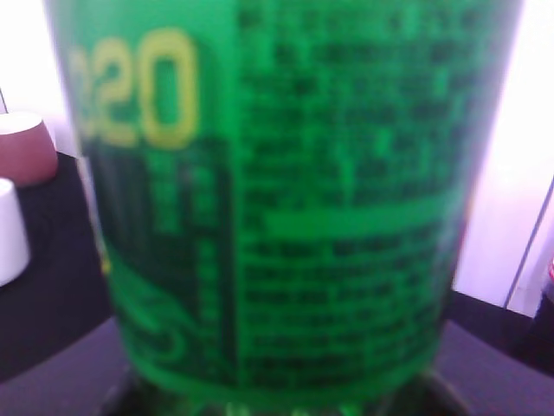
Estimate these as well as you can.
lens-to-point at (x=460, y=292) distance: 17.0 inches
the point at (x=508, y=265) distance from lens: 15.8 inches
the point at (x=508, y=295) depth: 16.1 inches
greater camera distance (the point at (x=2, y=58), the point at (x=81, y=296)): the point at (x=2, y=58)
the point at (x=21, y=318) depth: 14.9 inches
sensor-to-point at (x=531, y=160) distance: 14.0 inches
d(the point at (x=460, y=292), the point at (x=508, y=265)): 2.1 inches
